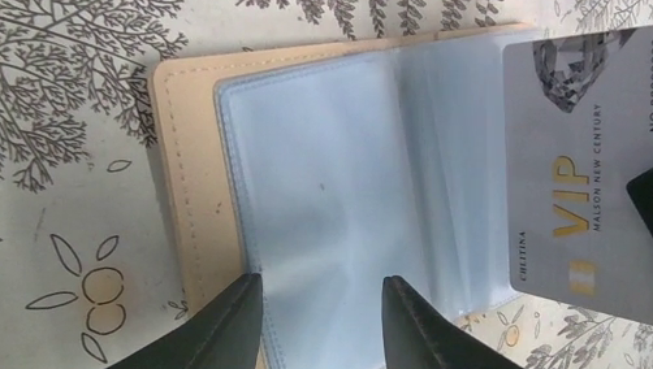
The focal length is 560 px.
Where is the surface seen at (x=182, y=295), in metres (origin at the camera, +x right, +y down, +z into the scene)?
(-0.037, 0.029, 0.143)

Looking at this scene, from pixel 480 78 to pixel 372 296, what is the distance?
0.288ft

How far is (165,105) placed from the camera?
13.6 centimetres

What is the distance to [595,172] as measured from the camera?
162mm

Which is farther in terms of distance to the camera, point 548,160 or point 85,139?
point 548,160

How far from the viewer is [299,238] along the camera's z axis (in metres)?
0.159

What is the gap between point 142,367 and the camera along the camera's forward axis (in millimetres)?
83

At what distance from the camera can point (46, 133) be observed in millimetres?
122

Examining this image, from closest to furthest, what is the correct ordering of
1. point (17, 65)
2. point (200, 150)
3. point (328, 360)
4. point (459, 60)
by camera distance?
point (17, 65)
point (200, 150)
point (328, 360)
point (459, 60)

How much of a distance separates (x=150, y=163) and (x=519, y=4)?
6.32 inches

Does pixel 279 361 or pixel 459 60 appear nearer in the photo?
pixel 279 361

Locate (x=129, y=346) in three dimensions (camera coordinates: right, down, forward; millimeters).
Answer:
(-48, 40, 135)

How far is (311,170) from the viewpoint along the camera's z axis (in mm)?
160

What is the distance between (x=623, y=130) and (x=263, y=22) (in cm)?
10.4

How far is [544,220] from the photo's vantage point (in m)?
0.176

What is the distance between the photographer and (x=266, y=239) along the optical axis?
15.3 cm

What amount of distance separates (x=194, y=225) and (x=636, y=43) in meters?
0.126

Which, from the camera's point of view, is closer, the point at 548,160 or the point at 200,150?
the point at 200,150

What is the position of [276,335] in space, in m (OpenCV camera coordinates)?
(-0.014, 0.043, 0.157)

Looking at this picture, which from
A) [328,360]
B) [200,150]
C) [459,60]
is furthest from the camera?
[459,60]

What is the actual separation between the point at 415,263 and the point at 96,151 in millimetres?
106

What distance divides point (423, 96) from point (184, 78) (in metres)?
0.081

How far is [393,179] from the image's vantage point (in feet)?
0.583
